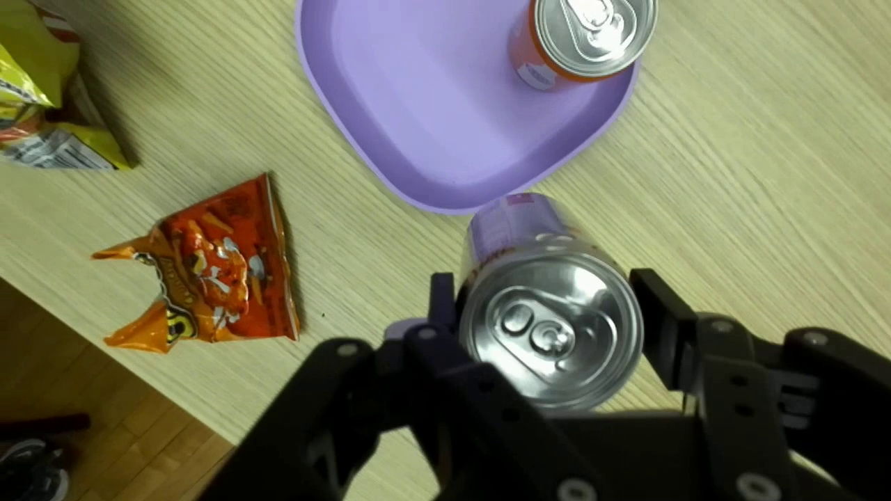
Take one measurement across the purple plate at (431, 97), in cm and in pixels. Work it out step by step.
Physical span ≈ 18.4 cm
Edges: (325, 107), (623, 107)
Span in pixels = 623 - 325 = 298 px
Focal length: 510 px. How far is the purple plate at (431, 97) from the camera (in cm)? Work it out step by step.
Distance from the camera = focal length · physical span / span in pixels = 510 · 18.4 / 298 = 31.5 cm
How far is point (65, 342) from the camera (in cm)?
120.3
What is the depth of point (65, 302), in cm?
38.7
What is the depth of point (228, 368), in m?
0.394
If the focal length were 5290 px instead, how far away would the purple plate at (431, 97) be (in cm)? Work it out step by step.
Distance from the camera = focal length · physical span / span in pixels = 5290 · 18.4 / 298 = 326.6 cm
